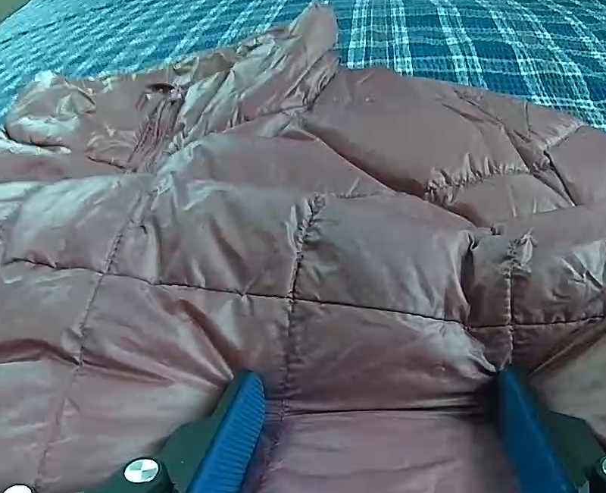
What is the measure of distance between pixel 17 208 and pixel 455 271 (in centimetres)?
16.6

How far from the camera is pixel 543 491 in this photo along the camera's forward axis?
68mm

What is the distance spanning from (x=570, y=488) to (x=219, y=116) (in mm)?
189

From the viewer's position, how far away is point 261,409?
11.0 centimetres

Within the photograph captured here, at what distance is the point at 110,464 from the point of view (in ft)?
0.34

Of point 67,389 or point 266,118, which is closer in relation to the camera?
point 67,389

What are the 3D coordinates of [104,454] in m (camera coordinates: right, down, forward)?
(-0.053, 0.052, 0.105)

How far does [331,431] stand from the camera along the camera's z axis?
0.11 meters

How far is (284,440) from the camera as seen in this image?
0.11m

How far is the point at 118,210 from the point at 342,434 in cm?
10.4

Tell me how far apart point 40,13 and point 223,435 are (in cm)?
88.9

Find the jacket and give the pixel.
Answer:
(223, 247)

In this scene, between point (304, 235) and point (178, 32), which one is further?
point (178, 32)

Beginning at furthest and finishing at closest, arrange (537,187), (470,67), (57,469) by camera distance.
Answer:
(470,67)
(537,187)
(57,469)

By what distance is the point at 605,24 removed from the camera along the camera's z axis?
0.30 meters

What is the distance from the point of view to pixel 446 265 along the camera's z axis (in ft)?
0.38

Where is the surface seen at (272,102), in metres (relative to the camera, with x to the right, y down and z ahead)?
(-0.015, -0.063, 0.198)

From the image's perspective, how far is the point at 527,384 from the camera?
0.09 metres
